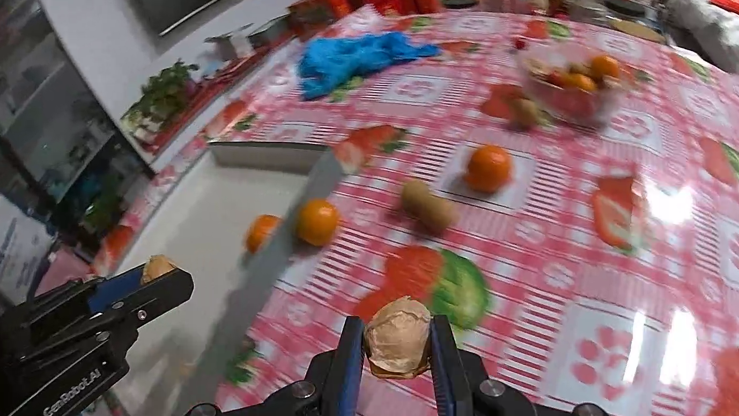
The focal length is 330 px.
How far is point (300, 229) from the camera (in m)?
0.25
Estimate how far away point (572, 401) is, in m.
0.15
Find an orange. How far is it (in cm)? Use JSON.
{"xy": [490, 163], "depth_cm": 23.2}
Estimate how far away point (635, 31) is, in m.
0.41
